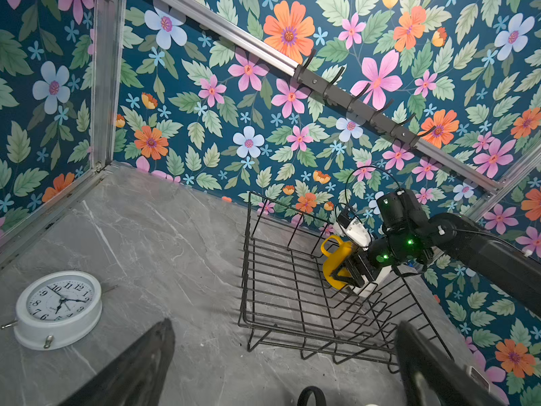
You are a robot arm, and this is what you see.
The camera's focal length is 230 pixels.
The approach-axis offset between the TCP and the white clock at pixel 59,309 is 15 centimetres.
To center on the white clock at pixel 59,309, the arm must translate left.
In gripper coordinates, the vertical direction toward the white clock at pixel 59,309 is down.
